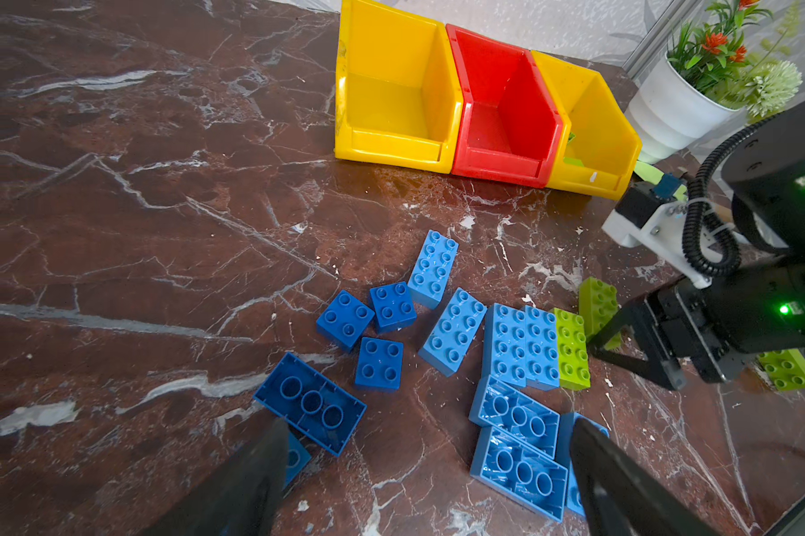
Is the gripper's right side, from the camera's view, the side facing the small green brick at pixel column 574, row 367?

yes

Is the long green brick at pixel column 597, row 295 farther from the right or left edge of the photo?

left

